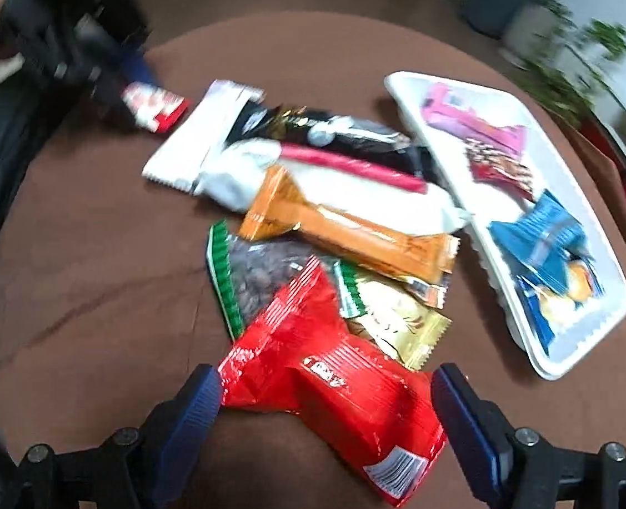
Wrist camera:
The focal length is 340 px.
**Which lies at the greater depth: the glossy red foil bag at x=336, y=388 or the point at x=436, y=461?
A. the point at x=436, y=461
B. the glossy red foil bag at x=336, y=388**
A

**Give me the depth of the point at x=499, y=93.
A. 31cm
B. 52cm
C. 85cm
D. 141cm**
A

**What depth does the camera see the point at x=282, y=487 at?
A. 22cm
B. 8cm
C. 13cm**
C

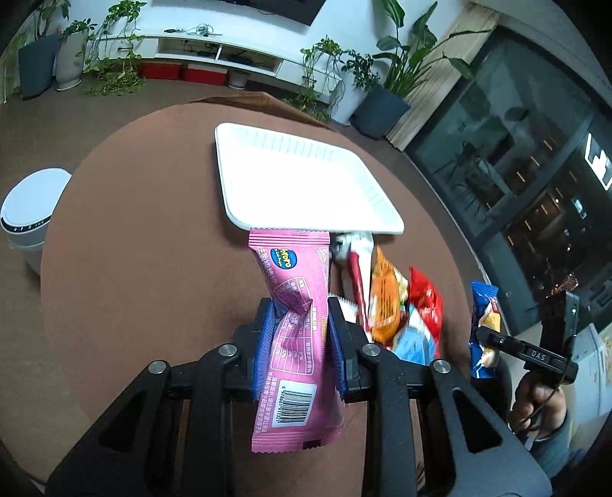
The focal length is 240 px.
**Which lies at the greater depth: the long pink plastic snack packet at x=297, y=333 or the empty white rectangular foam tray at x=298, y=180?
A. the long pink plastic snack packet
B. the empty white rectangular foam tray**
B

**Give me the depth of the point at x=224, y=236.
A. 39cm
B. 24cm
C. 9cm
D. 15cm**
B

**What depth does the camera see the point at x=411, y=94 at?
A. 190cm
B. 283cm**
A

